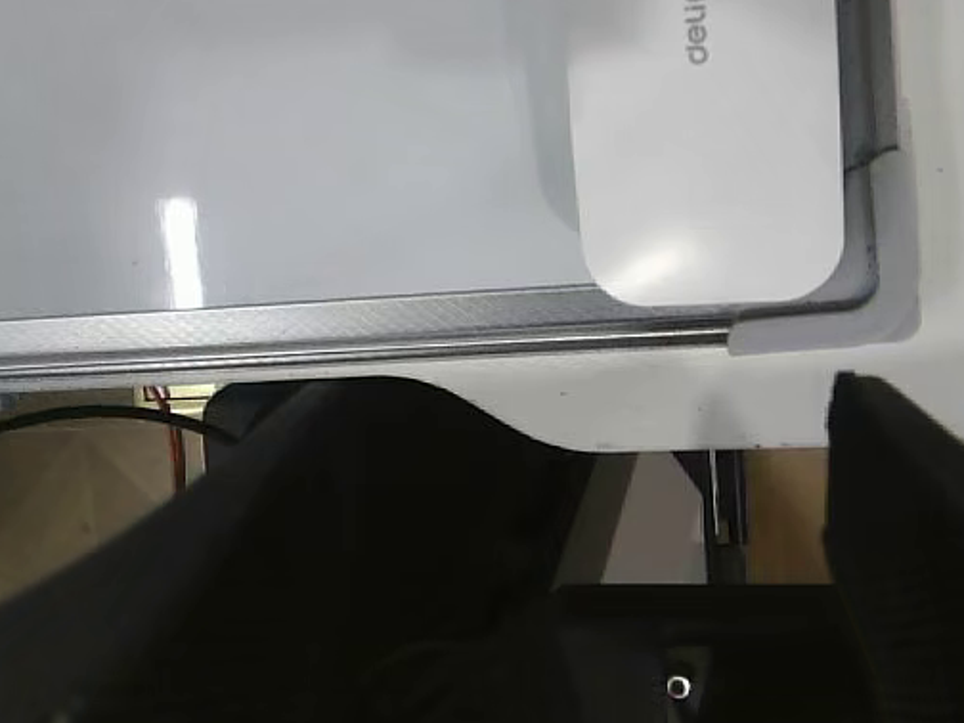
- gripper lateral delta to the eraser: Right by 3.1 centimeters
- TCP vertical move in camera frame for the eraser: Up
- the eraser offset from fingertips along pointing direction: 10.3 centimeters
